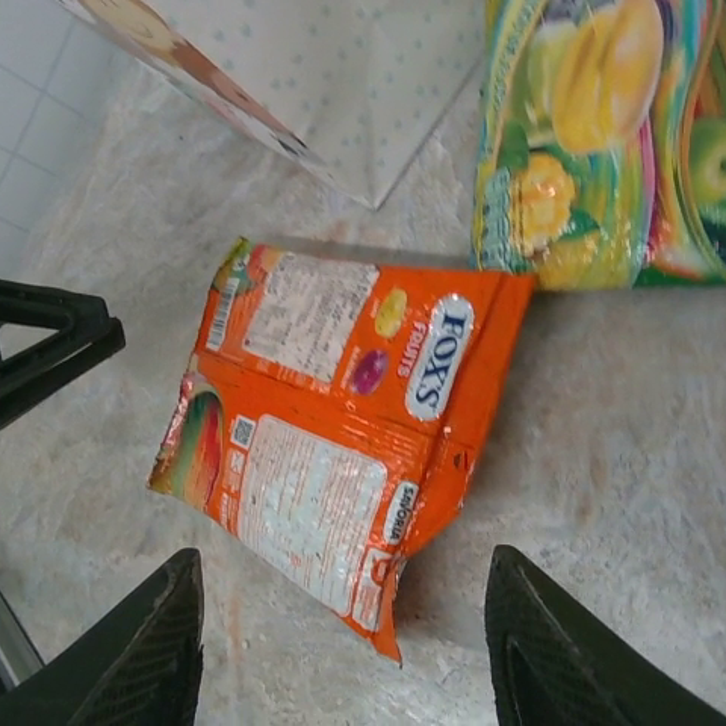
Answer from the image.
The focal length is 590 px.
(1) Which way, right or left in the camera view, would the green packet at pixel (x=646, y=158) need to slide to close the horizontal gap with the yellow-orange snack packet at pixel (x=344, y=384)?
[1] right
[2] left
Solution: 2
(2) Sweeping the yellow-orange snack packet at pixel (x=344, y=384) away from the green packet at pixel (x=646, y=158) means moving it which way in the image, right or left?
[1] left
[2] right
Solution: 1
